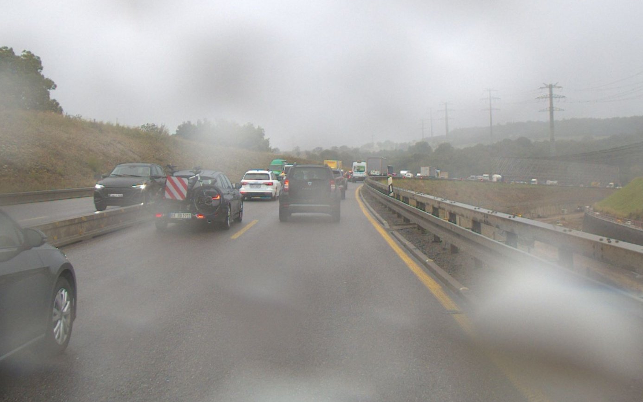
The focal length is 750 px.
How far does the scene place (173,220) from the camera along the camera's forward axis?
666 inches

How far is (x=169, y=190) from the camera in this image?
16.9 meters

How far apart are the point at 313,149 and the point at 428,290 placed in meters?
11.7

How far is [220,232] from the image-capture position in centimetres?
1713

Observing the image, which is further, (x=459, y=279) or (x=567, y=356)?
(x=459, y=279)

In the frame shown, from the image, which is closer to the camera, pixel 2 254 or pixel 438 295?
pixel 2 254

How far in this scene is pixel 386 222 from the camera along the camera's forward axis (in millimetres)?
20732

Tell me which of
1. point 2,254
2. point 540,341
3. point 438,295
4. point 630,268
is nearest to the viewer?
point 2,254

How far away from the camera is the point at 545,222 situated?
7.74 metres

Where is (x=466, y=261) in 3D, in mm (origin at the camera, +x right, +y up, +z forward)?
(2358, -933, 12240)

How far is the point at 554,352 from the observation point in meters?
6.05

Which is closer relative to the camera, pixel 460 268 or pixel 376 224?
pixel 460 268

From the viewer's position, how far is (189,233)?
17111 millimetres

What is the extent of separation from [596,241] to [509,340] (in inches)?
48.4

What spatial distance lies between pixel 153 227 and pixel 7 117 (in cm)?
5209

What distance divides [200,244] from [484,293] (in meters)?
9.38

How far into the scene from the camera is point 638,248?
18.6 feet

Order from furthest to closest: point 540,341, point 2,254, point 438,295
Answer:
point 438,295
point 540,341
point 2,254

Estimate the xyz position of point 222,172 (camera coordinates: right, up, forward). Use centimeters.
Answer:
(-226, 62, 1706)

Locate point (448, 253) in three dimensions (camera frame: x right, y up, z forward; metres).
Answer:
(2.22, -0.87, 13.20)

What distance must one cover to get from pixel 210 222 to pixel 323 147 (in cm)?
498

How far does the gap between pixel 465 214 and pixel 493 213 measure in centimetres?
156

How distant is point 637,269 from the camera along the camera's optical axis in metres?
5.38
